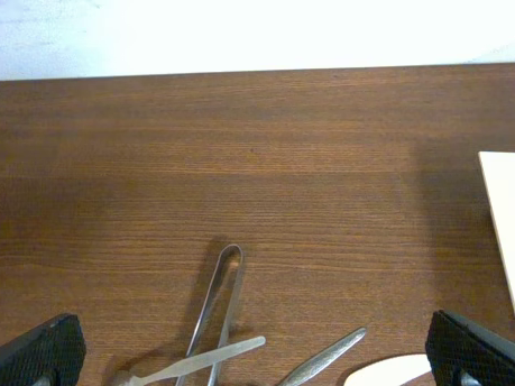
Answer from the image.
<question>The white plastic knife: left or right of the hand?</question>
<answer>Right for the white plastic knife.</answer>
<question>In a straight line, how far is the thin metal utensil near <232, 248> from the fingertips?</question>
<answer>Something like 24.7 cm.</answer>
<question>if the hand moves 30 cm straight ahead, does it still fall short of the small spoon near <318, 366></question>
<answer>no</answer>
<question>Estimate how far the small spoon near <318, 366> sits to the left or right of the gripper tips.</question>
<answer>4.8 cm right, approximately.</answer>
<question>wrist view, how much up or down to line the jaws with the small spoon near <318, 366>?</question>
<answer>Around 17.2 cm down, I think.</answer>
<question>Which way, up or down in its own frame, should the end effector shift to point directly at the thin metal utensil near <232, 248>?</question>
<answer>Go down.</answer>
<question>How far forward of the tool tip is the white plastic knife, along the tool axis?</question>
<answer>Around 12.5 cm to go.</answer>
